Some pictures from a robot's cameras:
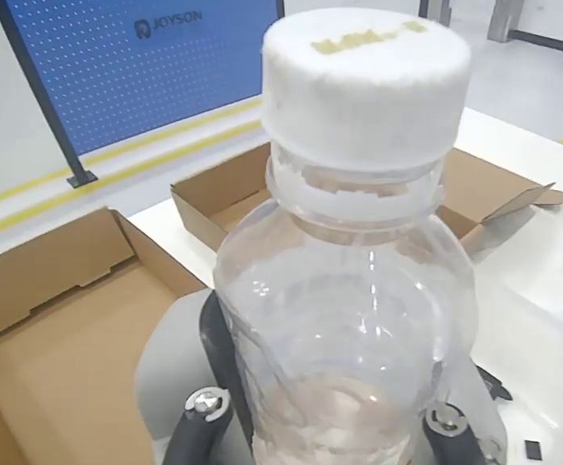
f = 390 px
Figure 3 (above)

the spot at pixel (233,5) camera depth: 248.6 centimetres.
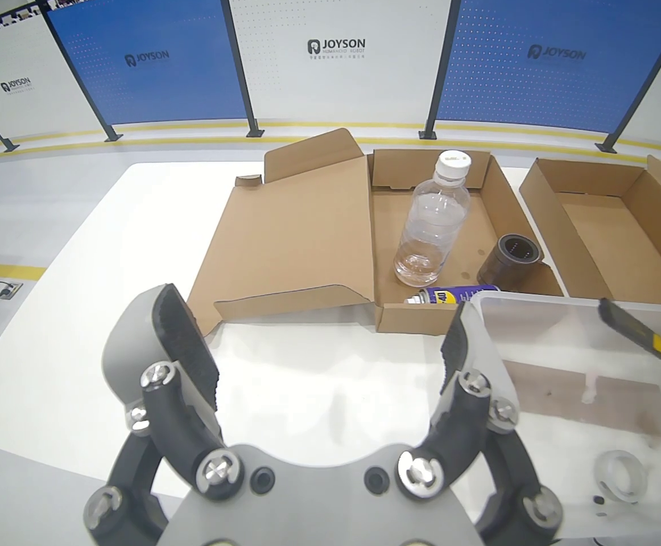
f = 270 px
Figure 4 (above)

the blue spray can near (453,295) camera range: 33.5 centimetres.
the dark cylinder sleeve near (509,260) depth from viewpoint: 33.5 centimetres.
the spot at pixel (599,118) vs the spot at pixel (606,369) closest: The spot at pixel (606,369).
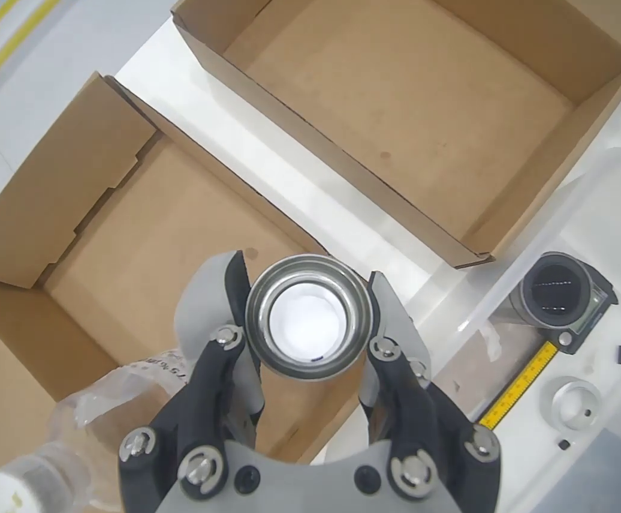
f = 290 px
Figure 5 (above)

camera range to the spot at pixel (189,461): 5.8 centimetres.
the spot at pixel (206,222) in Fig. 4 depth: 50.0 centimetres.
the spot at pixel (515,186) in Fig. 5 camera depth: 25.4 centimetres.
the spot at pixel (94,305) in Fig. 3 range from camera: 45.1 centimetres.
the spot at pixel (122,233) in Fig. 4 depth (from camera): 49.2 centimetres.
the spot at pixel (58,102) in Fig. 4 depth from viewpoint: 232.1 centimetres.
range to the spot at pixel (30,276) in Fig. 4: 146.7 centimetres.
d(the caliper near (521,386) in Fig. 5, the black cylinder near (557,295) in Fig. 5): 9.9 centimetres.
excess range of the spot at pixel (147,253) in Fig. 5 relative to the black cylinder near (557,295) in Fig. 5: 9.0 centimetres.
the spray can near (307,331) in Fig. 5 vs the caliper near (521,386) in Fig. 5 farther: The caliper.
